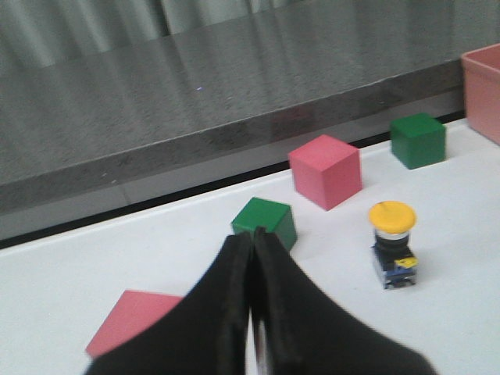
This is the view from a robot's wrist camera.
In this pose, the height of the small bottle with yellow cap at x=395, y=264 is 7.6 centimeters.
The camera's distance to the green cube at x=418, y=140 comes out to 46.5 centimeters.
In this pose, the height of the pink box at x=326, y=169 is 5.9 centimeters.
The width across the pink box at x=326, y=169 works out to 9.1 centimeters.
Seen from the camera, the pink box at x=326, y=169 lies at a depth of 42.7 centimeters.
